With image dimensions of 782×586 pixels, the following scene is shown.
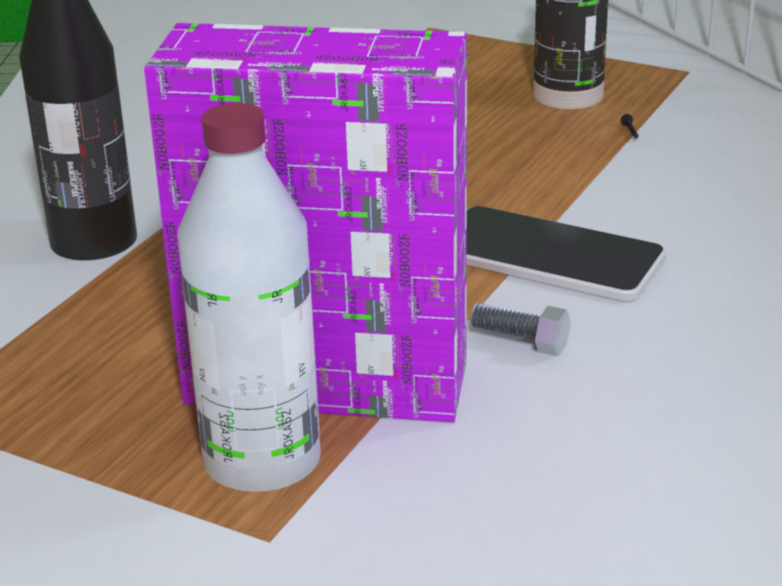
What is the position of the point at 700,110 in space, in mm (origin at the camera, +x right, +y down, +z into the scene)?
(246, -145, 1207)

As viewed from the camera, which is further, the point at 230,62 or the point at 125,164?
the point at 125,164

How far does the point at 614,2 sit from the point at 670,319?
0.536m

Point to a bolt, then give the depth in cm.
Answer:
(628,122), 117.5 cm

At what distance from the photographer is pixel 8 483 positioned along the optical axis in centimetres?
82.1

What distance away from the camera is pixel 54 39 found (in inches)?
37.41

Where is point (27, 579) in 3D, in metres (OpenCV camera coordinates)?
(-0.181, 0.142, 0.755)

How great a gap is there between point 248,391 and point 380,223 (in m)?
0.112

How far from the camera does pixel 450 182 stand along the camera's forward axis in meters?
0.778

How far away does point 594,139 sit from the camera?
1.166m

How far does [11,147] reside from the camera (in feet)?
3.870

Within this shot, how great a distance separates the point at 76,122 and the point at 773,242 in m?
0.468

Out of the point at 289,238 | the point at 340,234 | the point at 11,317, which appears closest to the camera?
the point at 289,238

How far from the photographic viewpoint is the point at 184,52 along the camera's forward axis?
784 mm

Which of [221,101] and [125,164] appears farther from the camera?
[125,164]

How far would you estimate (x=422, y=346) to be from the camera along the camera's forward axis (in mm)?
832

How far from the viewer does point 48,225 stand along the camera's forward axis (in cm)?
102.8

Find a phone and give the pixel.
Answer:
[560,254]

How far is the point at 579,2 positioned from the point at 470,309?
327mm
